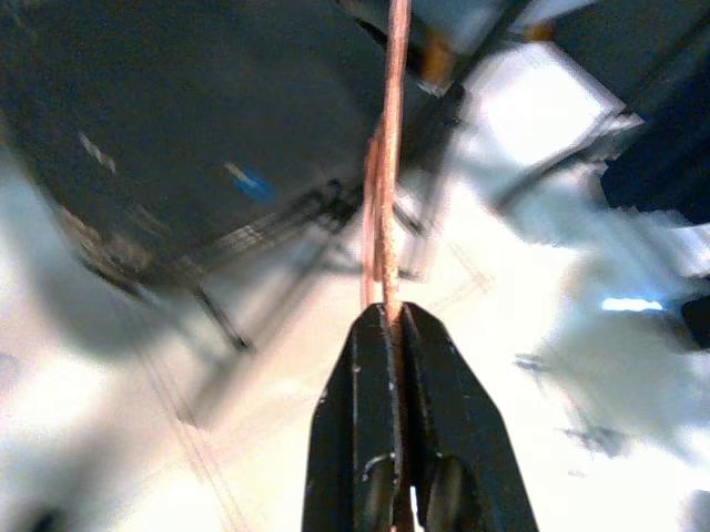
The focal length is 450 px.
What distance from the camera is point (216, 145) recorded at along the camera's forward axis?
40.8 cm

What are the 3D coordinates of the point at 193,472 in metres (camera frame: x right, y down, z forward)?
(-0.235, 0.303, 0.631)

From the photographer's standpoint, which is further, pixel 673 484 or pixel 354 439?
pixel 673 484

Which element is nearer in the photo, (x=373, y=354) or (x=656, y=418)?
(x=373, y=354)

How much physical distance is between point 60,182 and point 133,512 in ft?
1.535

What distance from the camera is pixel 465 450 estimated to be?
65mm

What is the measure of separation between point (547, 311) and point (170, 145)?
84.5 centimetres

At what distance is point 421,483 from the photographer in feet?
0.222

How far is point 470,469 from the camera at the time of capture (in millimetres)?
63

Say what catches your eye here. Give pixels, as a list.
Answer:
- copper-coloured wire hanger (385, 177)

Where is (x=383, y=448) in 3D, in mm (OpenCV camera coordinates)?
(4, 27, 64)

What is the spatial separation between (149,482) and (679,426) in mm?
1017

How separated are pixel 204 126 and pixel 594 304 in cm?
93.5

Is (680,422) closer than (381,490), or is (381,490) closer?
(381,490)

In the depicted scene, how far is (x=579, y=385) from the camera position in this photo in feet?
2.994

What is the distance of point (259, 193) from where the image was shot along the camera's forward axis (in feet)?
1.308

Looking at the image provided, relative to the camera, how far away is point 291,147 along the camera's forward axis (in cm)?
42.5

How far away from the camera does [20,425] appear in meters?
0.599
